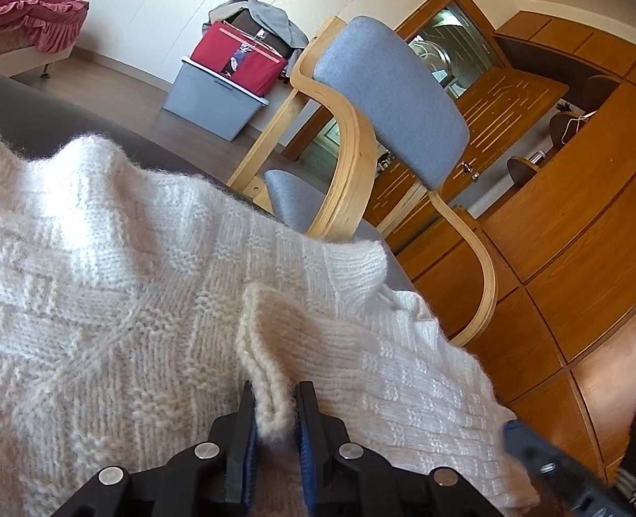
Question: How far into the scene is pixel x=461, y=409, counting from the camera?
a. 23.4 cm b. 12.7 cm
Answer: a.

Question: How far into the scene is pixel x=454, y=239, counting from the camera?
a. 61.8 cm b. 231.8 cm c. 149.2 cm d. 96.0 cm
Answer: c.

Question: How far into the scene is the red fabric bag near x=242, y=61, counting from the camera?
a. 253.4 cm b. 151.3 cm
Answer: b.

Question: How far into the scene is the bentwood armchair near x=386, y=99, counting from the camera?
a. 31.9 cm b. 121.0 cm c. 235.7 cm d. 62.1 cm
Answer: d.

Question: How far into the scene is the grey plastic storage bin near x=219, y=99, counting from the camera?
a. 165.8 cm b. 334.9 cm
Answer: a.

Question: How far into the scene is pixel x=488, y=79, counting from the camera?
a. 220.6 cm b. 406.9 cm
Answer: a.

